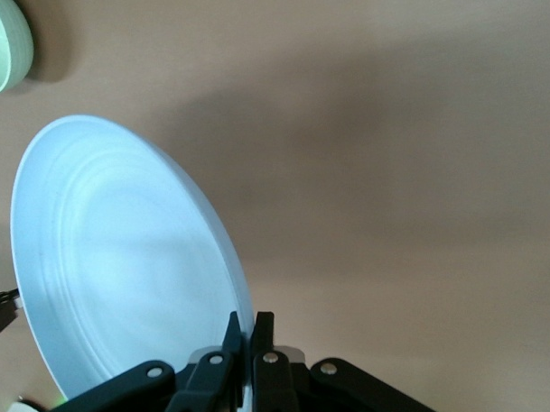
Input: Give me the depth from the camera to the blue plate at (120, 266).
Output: 212 millimetres
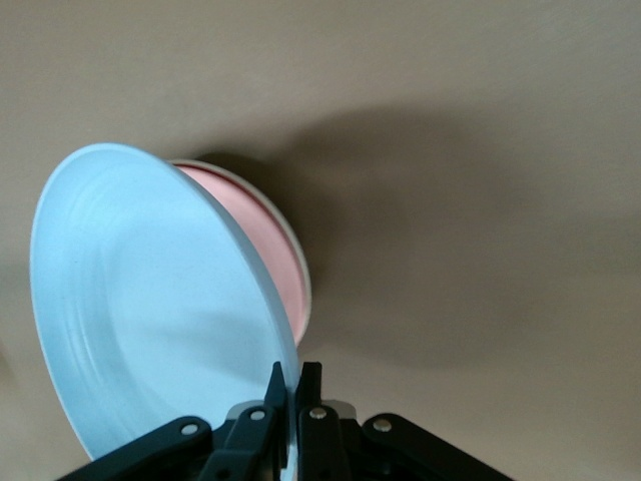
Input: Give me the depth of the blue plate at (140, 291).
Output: 211 millimetres
